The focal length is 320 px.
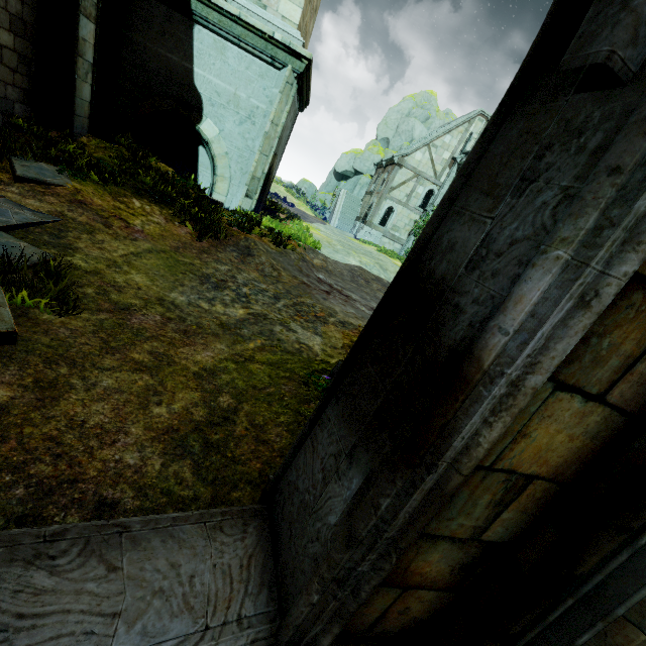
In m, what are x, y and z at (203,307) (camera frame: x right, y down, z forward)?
(-1.84, -0.24, 4.98)

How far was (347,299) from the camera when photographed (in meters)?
8.77

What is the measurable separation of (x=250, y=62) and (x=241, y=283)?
720 cm

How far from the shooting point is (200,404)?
3.28m

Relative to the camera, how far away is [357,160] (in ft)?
135

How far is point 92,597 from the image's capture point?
1.39 m

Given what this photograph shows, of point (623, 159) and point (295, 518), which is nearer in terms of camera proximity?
point (623, 159)

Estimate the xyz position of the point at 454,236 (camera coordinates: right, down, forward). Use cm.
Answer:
(52, -34, 127)

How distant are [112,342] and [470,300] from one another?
366 cm

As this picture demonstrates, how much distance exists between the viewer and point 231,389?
3.62 meters

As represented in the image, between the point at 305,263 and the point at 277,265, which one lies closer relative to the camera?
the point at 277,265

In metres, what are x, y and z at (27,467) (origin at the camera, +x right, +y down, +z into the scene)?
(-1.96, 0.96, 2.15)

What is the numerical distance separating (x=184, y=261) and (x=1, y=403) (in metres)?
4.09

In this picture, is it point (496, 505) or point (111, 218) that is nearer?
point (496, 505)

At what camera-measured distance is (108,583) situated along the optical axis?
145cm

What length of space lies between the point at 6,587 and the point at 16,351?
2196 mm

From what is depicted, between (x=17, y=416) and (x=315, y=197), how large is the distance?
45023 millimetres

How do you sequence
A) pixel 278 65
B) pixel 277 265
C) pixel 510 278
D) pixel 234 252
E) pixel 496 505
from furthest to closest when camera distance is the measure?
1. pixel 278 65
2. pixel 277 265
3. pixel 234 252
4. pixel 496 505
5. pixel 510 278

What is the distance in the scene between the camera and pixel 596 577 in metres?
1.25

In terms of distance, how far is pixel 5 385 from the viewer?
98.8 inches

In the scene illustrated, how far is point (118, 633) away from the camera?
1325 mm

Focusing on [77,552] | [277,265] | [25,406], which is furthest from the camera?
[277,265]

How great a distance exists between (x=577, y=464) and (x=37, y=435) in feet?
10.8
